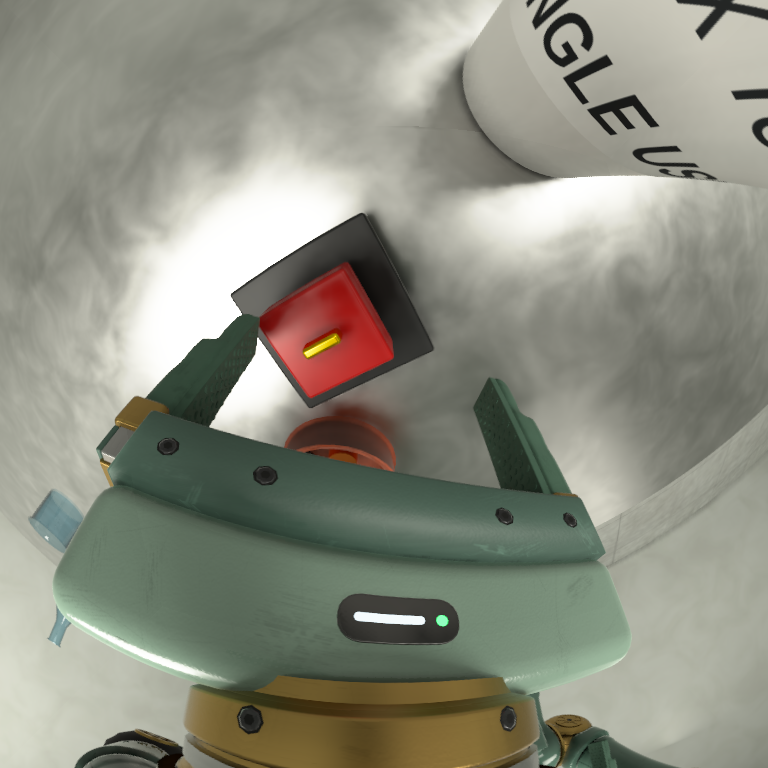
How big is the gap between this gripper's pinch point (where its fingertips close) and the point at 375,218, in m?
0.087

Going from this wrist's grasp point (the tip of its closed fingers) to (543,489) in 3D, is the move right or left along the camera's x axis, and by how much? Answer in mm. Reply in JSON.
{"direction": "right", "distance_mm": 57}

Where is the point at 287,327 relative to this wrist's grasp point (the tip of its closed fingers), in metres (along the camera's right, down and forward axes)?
(-0.042, -0.019, 0.002)

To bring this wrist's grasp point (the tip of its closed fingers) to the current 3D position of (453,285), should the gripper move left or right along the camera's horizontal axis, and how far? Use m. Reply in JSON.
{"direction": "right", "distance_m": 0.047}

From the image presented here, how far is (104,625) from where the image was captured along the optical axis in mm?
24

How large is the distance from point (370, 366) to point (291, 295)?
54mm

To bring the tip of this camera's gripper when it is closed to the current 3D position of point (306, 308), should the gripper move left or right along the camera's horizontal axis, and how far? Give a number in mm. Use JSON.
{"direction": "left", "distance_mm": 32}

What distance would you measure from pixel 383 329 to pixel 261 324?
63 millimetres

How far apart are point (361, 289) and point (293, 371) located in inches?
2.15

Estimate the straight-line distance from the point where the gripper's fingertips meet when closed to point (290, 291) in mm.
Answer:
66

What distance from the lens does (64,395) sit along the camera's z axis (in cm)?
22.2

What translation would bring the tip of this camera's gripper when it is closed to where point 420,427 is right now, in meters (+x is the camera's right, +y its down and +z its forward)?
(0.032, 0.041, 0.091)

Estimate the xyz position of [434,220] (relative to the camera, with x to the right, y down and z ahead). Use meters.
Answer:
(0.029, -0.094, 0.171)

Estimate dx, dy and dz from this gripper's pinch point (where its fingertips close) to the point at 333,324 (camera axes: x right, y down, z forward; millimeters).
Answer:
(-19, -19, 2)

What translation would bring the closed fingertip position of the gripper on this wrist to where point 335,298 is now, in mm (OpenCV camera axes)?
(-18, -31, -5)

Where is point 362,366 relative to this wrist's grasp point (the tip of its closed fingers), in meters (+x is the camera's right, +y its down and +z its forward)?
(-0.006, 0.000, 0.013)

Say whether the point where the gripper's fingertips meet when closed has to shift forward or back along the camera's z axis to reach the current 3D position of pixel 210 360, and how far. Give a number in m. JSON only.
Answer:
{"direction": "back", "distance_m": 0.052}

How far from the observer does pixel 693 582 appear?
1.537m

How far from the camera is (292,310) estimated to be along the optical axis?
15.0 cm

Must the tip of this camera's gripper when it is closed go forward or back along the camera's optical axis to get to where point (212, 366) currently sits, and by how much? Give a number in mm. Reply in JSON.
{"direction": "back", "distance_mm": 53}
